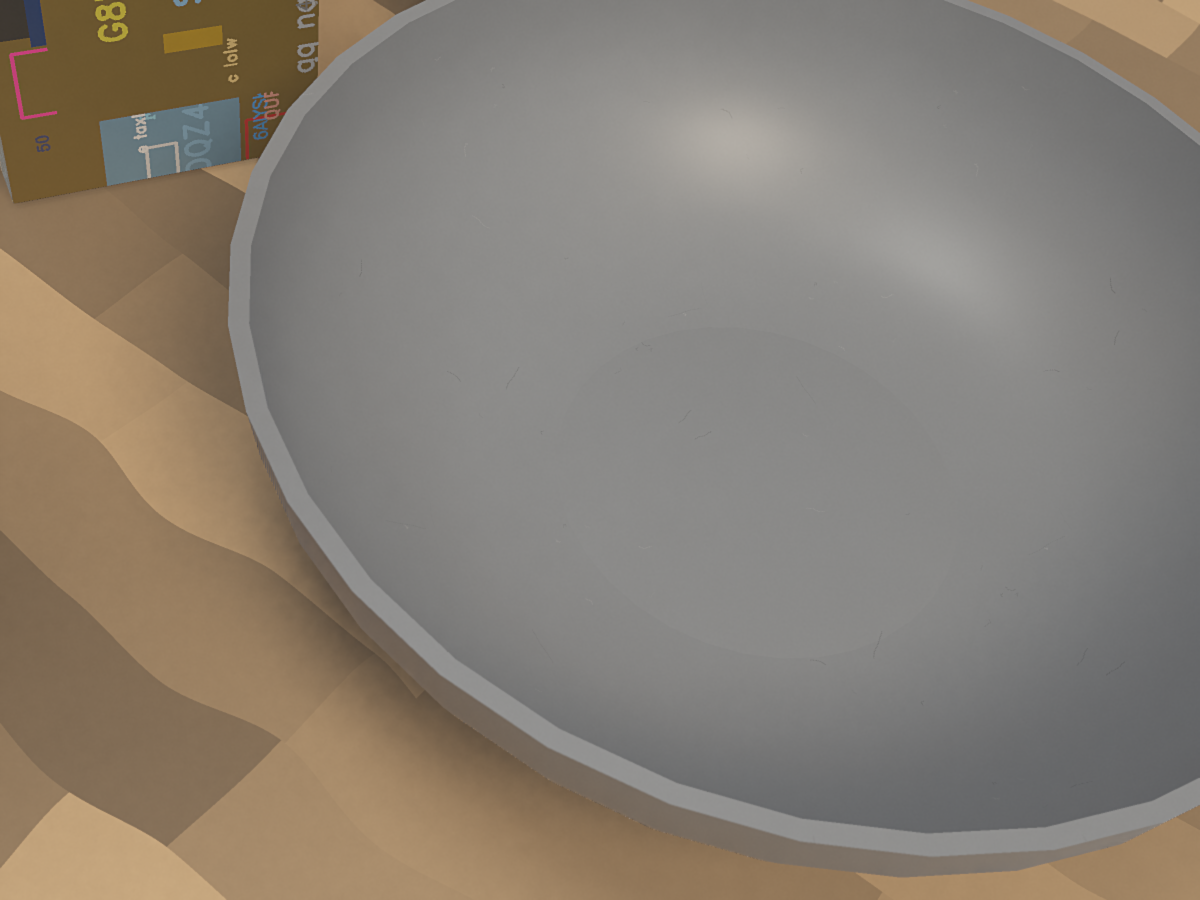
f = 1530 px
Input: how far is the bowl at pixel (753,412) from point (725,171) in real life
Report lengths in cm.
Output: Roughly 5.5 centimeters
Input: depth from camera for the bowl at pixel (753,412)
Report lengths in cm.
Output: Roughly 29.2 centimeters
Input: What depth does the camera see point (755,209) at? Report lengths in cm.
Output: Roughly 31.6 centimeters
Input: Can you see whether point (897,392) or point (1120,850) is farther from the camera?
Output: Point (897,392)
Input: What depth does the camera see point (783,899) at? Report lengths in cm.
Output: Roughly 23.7 centimeters
Input: Verify: point (725,171) has smaller depth from the camera than point (526,642). Yes or no?
Output: No
Input: Point (126,154) is how far from the camera? Report lengths in cm.
Output: Roughly 30.3 centimeters
